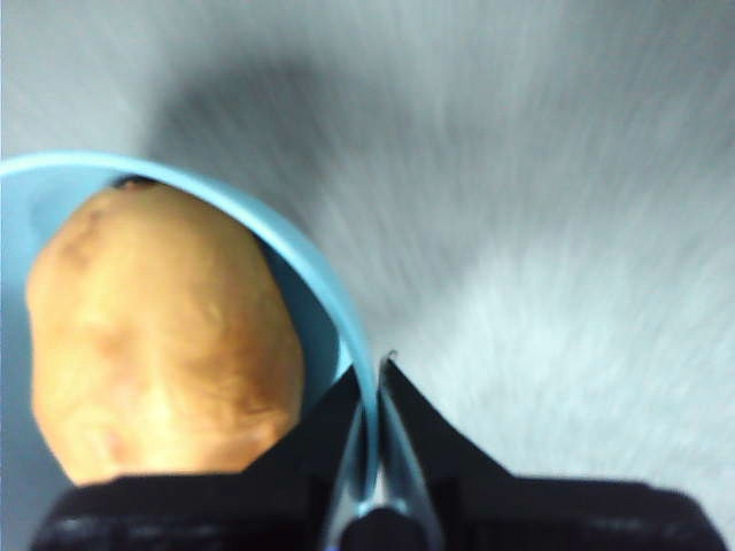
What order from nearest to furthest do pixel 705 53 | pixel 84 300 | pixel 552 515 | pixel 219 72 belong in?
pixel 552 515 → pixel 84 300 → pixel 705 53 → pixel 219 72

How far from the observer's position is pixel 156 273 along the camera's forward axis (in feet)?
0.39

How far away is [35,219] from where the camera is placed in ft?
0.45

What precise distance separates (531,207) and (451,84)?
0.149ft

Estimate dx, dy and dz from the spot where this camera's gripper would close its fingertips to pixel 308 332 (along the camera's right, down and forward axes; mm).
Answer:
(-21, -8, 22)

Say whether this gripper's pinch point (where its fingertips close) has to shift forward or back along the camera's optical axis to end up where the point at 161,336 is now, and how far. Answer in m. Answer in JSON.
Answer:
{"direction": "back", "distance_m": 0.018}

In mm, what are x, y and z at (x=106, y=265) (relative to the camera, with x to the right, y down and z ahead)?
(-62, -2, 119)

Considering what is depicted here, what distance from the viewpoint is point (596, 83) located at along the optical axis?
0.15 m

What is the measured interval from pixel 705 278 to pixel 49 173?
0.617ft

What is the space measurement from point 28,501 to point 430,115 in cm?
16.3

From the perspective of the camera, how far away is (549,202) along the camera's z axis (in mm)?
164

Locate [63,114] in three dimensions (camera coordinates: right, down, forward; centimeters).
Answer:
(-11.0, -5.6, 18.3)

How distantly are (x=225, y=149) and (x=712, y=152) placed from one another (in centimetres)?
15.1

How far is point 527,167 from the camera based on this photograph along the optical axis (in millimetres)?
161

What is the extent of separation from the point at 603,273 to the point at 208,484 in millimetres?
147

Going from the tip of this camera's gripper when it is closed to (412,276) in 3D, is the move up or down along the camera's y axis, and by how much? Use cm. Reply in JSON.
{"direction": "up", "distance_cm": 2.5}

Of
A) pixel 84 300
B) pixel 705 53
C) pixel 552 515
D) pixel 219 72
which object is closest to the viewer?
pixel 552 515

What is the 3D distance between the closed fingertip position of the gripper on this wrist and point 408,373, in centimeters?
6.3

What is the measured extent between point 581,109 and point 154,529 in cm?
15.0

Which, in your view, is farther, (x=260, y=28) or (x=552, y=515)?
(x=260, y=28)

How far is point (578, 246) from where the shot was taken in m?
0.17

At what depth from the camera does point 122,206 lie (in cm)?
12.5

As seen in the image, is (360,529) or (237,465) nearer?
(360,529)

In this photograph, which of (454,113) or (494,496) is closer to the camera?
(494,496)

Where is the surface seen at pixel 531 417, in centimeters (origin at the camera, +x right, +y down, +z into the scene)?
(5.7, 5.3, 19.1)

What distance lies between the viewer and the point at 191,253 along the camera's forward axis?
0.12 meters

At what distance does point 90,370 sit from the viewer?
11.5 cm
